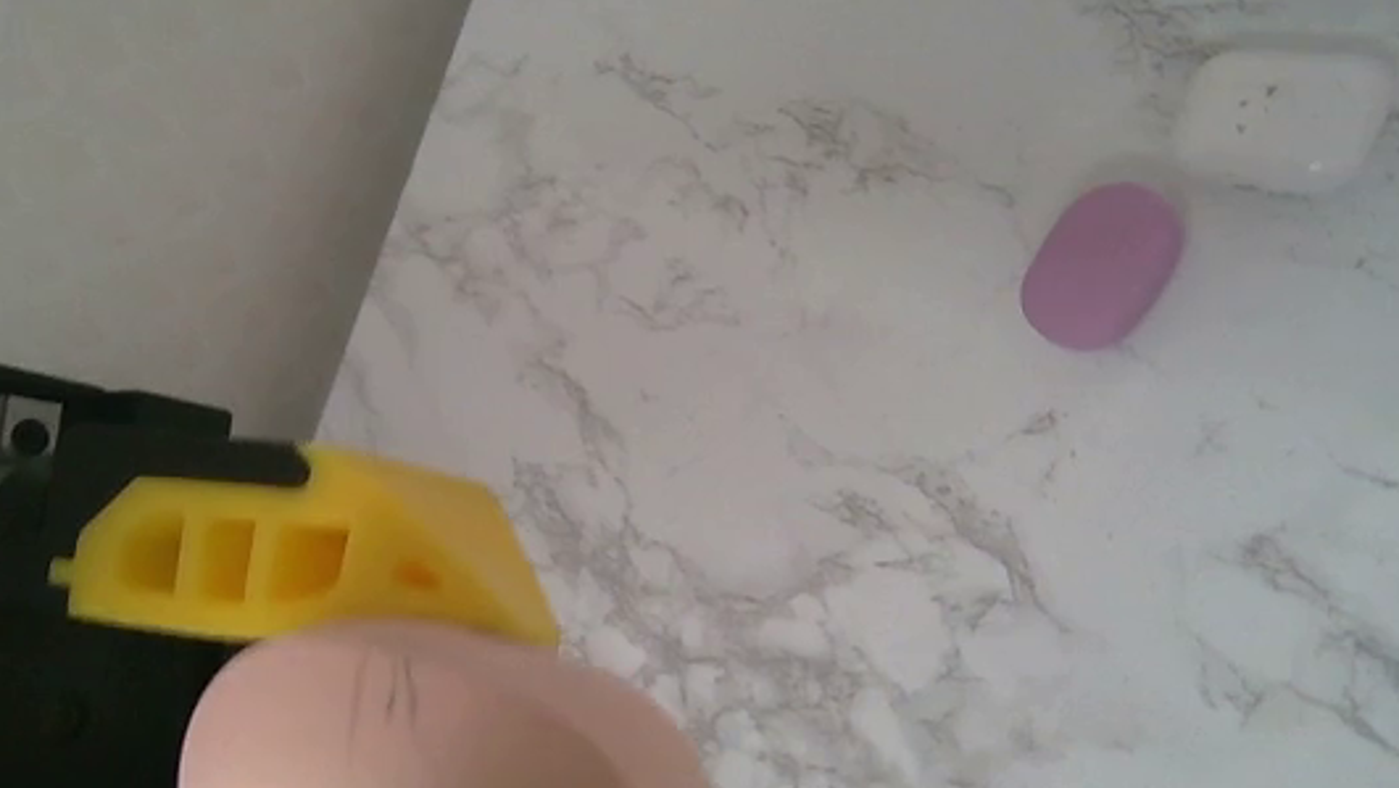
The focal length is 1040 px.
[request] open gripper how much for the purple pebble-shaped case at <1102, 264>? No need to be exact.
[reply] Roughly 4 cm.
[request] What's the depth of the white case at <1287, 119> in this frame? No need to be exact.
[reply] Maybe 33 cm.
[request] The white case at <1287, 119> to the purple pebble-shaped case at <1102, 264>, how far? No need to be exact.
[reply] Looks like 7 cm.
